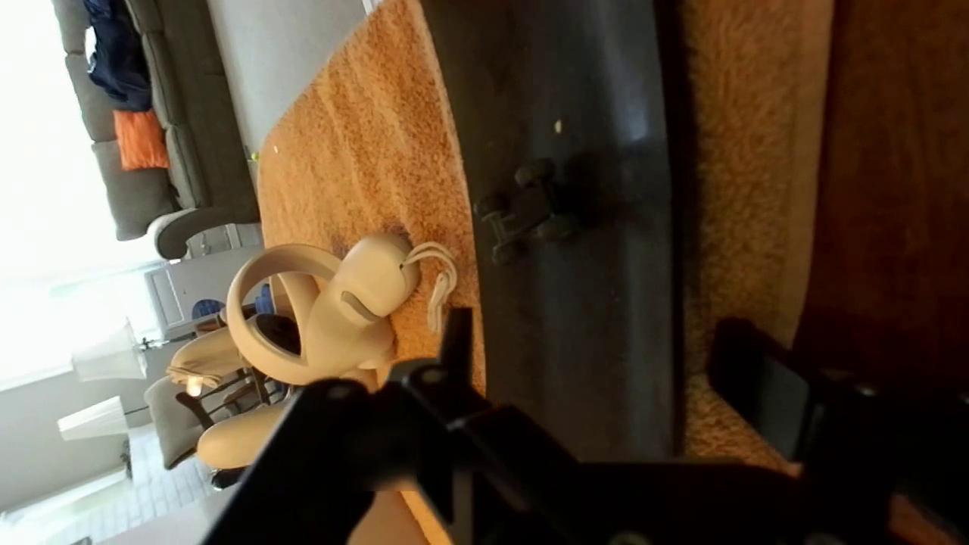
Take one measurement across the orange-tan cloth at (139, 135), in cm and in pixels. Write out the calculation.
Physical size: about 42.5 cm
Endpoints: (135, 112), (146, 168)
Size in pixels = sqrt((146 - 135)^2 + (168 - 112)^2) = 57 px
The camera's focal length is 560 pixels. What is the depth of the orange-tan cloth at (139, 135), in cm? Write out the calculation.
Depth = focal length * physical size / size in pixels = 560 * 42.5 / 57 = 417.5 cm
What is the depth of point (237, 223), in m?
4.268
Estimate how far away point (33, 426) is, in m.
3.824
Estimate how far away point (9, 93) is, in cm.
383.3
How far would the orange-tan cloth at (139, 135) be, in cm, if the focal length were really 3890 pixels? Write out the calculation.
Depth = focal length * physical size / size in pixels = 3890 * 42.5 / 57 = 2900.4 cm
